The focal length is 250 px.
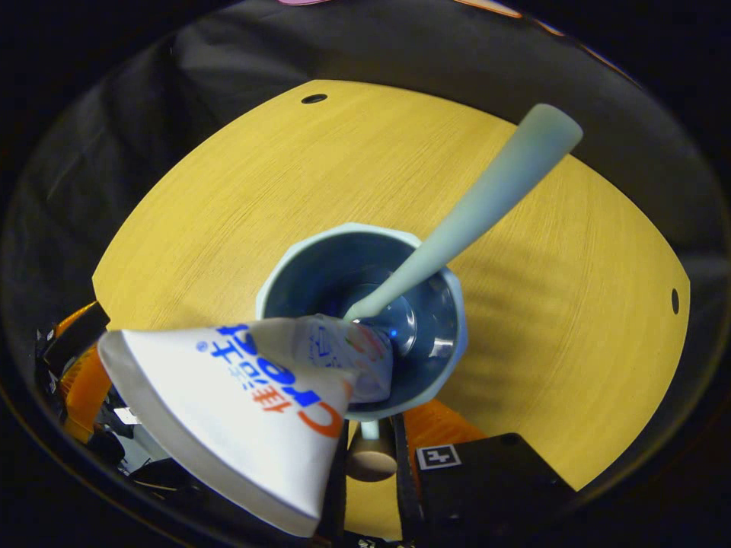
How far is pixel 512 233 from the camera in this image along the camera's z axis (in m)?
0.241

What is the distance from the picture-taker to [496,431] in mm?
170

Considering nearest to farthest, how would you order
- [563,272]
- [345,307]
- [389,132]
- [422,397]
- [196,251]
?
[422,397], [345,307], [563,272], [196,251], [389,132]

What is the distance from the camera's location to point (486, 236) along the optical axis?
24.2cm

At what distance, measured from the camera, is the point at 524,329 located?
0.206m

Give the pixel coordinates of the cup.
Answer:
(427, 353)

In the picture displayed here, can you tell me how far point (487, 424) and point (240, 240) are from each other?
0.356 m

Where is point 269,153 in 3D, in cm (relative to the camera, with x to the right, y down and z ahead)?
(-14.9, -21.3, 31.4)

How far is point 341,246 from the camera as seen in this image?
0.323 ft

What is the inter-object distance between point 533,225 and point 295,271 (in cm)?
28.3

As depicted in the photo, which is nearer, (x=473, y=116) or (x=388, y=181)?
(x=388, y=181)

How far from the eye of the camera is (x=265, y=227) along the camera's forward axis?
263mm

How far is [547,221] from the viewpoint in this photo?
242mm

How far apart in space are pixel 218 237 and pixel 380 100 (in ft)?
1.294

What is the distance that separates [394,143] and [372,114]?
10.7cm

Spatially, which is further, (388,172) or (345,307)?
(388,172)

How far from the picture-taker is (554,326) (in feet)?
0.659

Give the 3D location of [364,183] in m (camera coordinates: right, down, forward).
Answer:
(-0.002, -0.123, 0.275)
